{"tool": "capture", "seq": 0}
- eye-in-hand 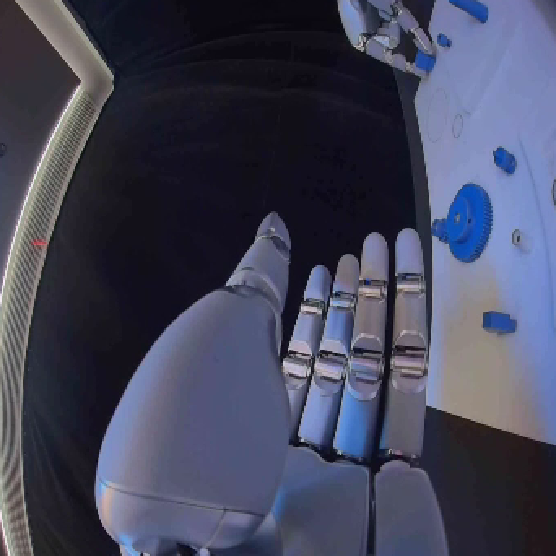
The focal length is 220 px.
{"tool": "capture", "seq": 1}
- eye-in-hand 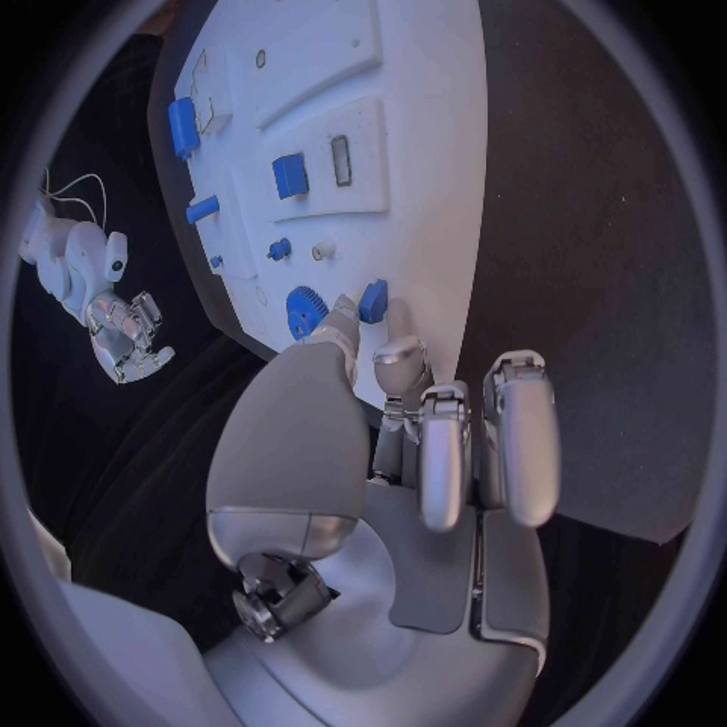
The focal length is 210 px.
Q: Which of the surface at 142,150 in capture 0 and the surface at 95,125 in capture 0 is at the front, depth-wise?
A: surface at 142,150 in capture 0
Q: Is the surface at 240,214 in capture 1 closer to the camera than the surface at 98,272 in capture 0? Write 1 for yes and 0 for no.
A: 1
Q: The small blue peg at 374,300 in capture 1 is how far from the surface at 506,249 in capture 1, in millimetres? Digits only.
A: 83
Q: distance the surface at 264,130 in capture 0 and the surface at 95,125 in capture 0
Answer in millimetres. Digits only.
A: 990
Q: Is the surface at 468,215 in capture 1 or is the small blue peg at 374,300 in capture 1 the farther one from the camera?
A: small blue peg at 374,300 in capture 1
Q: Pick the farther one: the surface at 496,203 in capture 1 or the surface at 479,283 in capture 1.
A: surface at 479,283 in capture 1
